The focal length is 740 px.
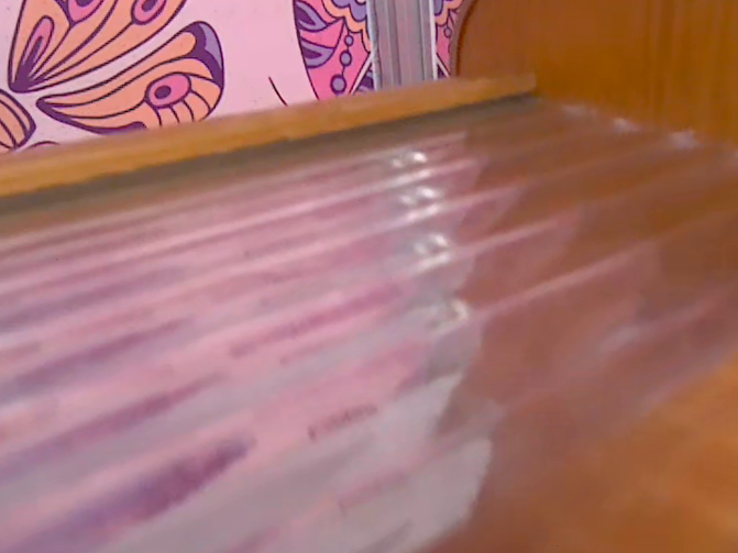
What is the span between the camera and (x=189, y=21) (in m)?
0.52

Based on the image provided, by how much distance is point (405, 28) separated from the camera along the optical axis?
61.8cm

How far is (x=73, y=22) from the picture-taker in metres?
0.47

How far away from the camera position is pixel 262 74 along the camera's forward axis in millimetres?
564

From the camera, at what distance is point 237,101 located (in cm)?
55.4

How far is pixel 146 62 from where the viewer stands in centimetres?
50.7

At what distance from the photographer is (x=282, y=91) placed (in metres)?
0.58

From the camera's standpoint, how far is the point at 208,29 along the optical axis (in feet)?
1.74
